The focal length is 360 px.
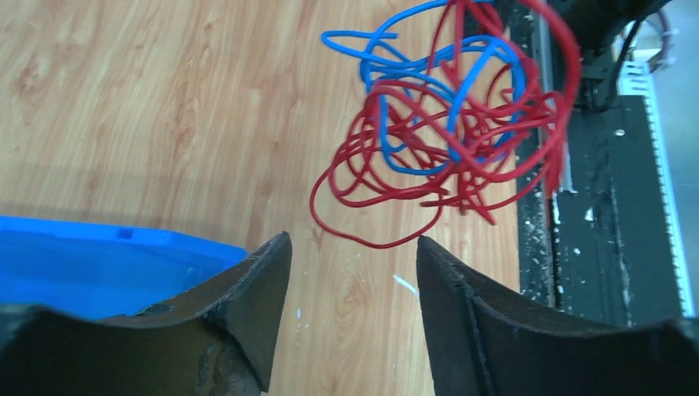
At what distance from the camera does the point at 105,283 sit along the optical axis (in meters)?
0.33

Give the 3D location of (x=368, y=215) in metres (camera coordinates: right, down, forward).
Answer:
(0.013, 0.015, 0.365)

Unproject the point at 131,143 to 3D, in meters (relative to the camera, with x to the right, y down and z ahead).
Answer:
(-0.242, -0.062, 0.380)

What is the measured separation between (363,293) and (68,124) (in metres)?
0.37

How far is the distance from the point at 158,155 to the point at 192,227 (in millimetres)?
91

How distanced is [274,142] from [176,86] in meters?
0.14

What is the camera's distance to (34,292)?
0.33 metres

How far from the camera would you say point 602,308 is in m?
0.34

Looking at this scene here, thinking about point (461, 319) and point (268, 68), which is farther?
point (268, 68)

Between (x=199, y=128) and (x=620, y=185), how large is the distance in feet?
1.50

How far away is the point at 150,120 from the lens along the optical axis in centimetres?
38.9

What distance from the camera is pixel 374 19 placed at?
439mm

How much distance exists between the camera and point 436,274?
0.368 ft

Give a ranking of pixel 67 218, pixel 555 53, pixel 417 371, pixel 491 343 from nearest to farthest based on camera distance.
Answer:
pixel 491 343, pixel 417 371, pixel 67 218, pixel 555 53

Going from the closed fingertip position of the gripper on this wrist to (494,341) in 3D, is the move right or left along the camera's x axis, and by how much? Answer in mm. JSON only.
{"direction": "right", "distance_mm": 28}

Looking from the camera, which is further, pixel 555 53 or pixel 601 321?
pixel 555 53

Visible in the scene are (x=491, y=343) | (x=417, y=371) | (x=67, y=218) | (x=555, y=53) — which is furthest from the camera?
(x=555, y=53)

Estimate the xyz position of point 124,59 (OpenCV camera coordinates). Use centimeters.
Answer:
(-27.0, -16.5, 41.1)

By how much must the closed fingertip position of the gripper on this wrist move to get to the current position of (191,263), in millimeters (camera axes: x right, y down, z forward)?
(-141, 37, 158)

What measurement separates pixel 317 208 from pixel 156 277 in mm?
167

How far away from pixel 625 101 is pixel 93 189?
0.59 m

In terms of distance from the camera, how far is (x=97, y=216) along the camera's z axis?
14.02 inches

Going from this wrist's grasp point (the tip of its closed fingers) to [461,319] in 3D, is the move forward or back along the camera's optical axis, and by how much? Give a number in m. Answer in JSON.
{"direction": "back", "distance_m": 0.063}

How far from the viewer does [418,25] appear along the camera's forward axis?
1.439ft

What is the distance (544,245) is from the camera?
1.196 feet

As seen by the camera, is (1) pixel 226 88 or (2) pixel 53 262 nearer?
(2) pixel 53 262

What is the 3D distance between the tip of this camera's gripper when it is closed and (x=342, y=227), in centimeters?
21.2
